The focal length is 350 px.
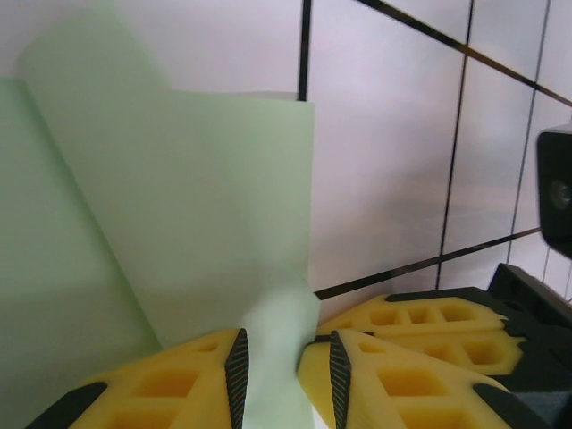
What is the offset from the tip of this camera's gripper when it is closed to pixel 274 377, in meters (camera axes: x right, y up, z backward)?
(-0.005, -0.018, -0.021)

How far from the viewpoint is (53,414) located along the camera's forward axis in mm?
54

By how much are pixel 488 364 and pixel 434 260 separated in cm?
7.5

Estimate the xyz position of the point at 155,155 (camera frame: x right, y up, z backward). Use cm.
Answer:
(-2.9, 1.4, -8.1)

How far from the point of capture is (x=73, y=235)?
0.238 ft

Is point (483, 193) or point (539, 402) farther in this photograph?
point (483, 193)

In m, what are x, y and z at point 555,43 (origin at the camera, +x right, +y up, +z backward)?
(0.182, 0.116, -0.236)

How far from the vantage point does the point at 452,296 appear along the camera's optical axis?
132 millimetres

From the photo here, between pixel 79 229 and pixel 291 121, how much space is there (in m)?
0.06

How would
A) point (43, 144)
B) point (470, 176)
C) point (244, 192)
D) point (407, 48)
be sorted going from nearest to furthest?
point (43, 144) < point (244, 192) < point (407, 48) < point (470, 176)

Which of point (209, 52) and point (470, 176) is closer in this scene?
point (209, 52)

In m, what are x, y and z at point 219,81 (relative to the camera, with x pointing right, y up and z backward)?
(-0.016, 0.033, -0.087)

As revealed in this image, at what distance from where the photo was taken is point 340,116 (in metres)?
0.12

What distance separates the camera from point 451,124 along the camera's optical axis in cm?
16.4

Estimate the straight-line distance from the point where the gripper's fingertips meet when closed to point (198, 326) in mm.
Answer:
25

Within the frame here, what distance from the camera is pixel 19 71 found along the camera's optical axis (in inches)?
2.47

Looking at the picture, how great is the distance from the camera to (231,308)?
3.95 inches

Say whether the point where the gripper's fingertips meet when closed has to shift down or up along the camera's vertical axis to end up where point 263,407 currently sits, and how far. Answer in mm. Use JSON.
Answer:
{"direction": "down", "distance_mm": 27}

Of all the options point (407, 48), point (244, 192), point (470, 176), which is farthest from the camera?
point (470, 176)

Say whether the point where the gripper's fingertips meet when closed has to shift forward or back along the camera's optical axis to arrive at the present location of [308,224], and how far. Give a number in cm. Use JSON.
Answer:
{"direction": "forward", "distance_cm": 2.1}

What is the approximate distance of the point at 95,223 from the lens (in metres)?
0.07

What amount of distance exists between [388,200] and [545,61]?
0.18 meters

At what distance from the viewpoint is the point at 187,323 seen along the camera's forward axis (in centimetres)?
9.2

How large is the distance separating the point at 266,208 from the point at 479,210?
5.96 inches

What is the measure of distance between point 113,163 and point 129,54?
0.90 inches

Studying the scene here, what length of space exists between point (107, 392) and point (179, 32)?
0.07 metres

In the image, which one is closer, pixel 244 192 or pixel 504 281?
pixel 244 192
